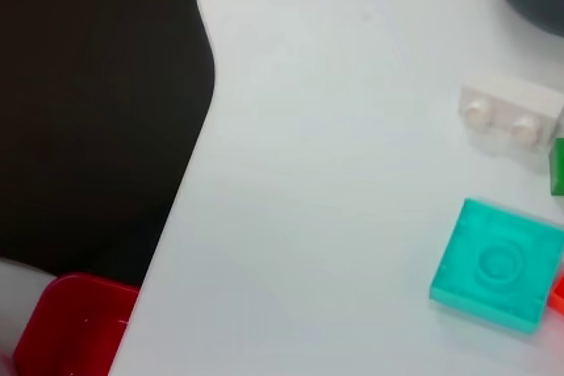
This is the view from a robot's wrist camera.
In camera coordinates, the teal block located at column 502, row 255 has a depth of 23.2 centimetres.
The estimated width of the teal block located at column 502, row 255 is 3.0 centimetres.
